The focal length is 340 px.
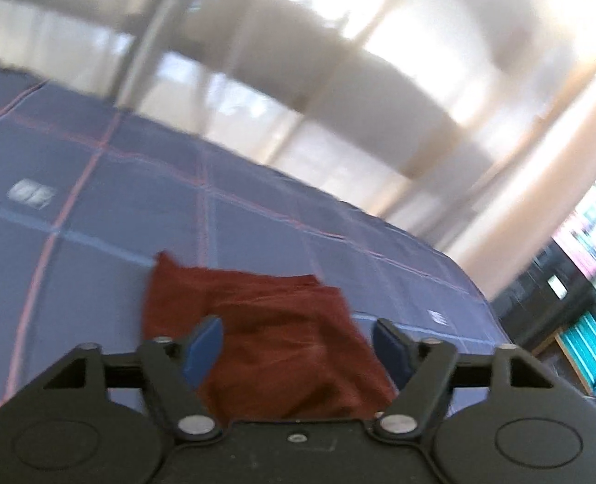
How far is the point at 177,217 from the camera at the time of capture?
350 millimetres

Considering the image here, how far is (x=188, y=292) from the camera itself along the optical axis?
0.265m

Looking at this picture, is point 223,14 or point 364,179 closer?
point 223,14

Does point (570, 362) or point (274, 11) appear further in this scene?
point (570, 362)

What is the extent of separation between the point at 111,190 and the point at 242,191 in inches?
7.95

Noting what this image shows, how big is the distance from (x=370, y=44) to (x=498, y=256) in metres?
0.731

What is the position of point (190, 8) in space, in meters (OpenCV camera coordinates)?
(-0.171, -0.373, 0.431)

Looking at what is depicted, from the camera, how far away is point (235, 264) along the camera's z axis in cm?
35.0

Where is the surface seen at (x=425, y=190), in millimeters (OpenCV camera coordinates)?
(301, -121, 762)

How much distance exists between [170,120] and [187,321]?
43.8cm

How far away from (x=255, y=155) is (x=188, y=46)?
0.811ft

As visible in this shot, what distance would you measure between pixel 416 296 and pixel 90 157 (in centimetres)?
52.9

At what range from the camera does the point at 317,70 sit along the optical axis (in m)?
0.549

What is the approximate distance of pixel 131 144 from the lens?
0.403 m

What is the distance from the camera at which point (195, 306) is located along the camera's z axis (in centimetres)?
25.8

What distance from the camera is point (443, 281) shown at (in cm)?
69.7

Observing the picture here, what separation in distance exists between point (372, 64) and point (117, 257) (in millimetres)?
533

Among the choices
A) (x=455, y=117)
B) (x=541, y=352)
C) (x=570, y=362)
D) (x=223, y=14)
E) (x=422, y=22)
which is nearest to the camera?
(x=223, y=14)

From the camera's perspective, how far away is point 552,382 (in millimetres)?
61

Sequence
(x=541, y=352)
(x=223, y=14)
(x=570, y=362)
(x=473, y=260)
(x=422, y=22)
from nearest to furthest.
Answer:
(x=223, y=14) → (x=422, y=22) → (x=473, y=260) → (x=570, y=362) → (x=541, y=352)

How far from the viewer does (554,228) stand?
82.6 cm

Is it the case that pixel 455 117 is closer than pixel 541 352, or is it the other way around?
pixel 455 117

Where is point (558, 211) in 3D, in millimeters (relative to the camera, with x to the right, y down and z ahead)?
(772, -93, 793)
